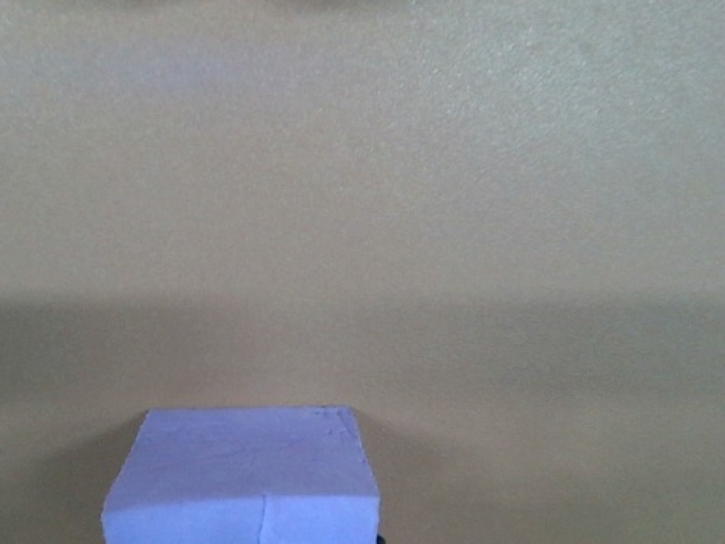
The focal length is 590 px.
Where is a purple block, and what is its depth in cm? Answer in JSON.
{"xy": [244, 494], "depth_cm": 12.5}
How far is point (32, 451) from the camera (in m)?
0.18
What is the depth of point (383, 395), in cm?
18.5
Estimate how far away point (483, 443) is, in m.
0.19
